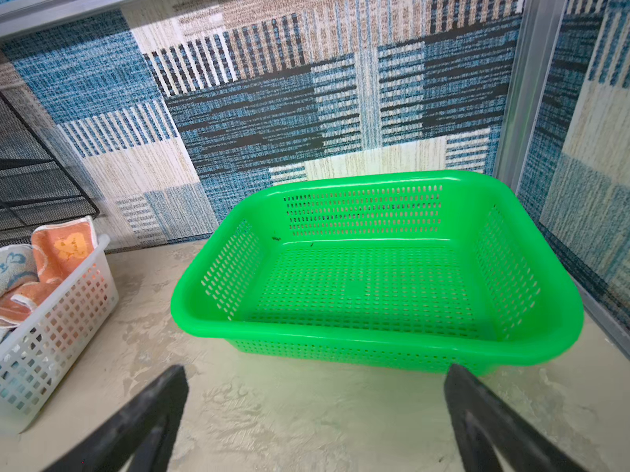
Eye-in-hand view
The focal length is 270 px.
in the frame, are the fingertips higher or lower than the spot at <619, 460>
higher
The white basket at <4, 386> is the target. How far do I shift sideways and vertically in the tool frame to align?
left 12.7 inches; down 6.8 inches
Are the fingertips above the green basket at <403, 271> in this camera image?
no
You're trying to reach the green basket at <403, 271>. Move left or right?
right
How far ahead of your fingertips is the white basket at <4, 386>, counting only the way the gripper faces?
4.8 inches
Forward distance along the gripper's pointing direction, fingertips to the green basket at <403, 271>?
9.7 inches
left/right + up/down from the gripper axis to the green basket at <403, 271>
right 4.9 inches; down 4.9 inches
